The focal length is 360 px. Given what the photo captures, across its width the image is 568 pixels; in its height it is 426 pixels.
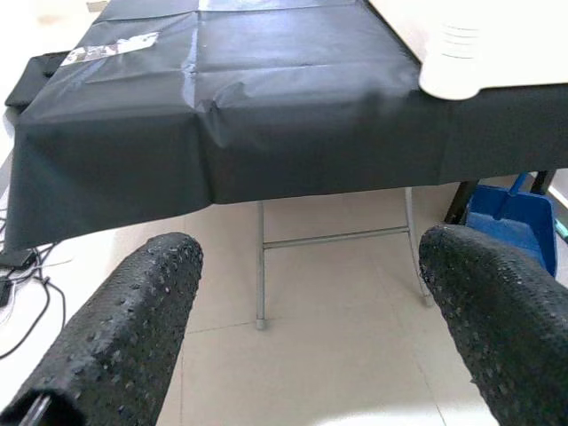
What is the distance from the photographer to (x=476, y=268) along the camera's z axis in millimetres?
77

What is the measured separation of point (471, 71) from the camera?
0.319 m

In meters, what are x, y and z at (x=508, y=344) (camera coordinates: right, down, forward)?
(0.040, 0.024, 0.065)

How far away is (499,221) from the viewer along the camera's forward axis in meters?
1.038

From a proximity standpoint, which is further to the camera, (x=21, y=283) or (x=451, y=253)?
(x=21, y=283)

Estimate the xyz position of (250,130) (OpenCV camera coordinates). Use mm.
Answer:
(-34, -73, 324)

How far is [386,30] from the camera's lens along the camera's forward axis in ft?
1.468

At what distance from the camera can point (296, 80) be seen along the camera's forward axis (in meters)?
0.355

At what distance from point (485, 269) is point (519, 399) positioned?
24 millimetres

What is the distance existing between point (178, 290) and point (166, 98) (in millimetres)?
289

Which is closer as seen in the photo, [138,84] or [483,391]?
[483,391]

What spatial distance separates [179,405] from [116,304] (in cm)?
82.7

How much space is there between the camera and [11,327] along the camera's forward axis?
2.896 feet

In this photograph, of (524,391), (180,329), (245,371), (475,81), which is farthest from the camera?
(245,371)

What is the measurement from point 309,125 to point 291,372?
0.649 m

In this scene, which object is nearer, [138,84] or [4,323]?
[138,84]

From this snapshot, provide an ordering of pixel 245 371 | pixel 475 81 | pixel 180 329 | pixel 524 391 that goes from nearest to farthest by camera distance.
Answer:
1. pixel 524 391
2. pixel 180 329
3. pixel 475 81
4. pixel 245 371

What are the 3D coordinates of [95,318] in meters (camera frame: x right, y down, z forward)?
(-0.032, 0.018, 0.060)

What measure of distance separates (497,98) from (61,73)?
0.439 meters

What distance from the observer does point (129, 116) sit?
312 millimetres

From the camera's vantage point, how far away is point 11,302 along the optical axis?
934 millimetres

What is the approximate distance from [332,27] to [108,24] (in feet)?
1.018

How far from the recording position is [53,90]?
34.5 cm
